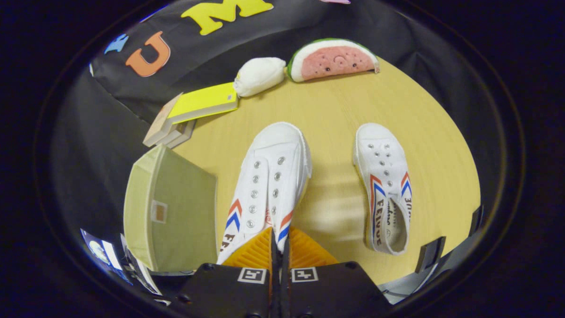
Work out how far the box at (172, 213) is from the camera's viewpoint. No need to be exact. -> 8 inches, roughly.
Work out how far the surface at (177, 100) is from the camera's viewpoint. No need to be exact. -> 18 inches, roughly.
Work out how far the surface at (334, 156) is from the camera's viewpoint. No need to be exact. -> 11 inches, roughly.
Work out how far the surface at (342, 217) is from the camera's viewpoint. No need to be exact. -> 8 inches, roughly.
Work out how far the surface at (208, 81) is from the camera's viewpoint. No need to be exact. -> 23 inches, roughly.
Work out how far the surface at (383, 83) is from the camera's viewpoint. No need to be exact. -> 12 inches, roughly.
